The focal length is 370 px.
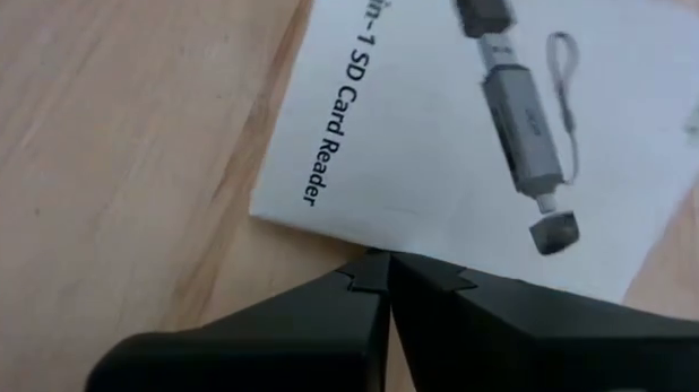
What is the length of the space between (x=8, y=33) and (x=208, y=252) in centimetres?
7.5

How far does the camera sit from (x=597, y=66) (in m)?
0.096

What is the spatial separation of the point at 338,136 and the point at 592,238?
0.245 ft

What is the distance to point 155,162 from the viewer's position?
0.310 feet

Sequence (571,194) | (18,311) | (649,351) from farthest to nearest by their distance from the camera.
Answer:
(571,194)
(18,311)
(649,351)

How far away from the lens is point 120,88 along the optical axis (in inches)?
3.82

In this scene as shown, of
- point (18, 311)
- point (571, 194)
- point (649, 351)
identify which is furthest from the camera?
point (571, 194)

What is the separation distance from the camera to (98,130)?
3.64 inches

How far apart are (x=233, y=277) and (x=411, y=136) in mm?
58

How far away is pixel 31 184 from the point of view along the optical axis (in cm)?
8.5

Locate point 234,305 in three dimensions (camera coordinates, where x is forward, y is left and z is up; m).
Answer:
(0.091, 0.029, -0.027)

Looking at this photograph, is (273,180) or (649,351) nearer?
(649,351)

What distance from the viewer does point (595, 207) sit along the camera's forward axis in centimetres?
9.9

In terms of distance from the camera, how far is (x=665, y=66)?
9.7 centimetres

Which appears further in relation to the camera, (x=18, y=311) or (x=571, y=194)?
(x=571, y=194)

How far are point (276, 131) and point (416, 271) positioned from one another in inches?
1.95

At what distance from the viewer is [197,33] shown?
0.353 feet

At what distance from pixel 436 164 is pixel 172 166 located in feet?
0.227

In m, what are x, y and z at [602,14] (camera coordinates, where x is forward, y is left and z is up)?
(0.095, -0.066, 0.048)

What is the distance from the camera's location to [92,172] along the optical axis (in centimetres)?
9.0

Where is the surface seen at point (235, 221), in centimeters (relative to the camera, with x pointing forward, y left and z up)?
(9.6, 3.0, -0.7)

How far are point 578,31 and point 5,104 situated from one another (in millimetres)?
146
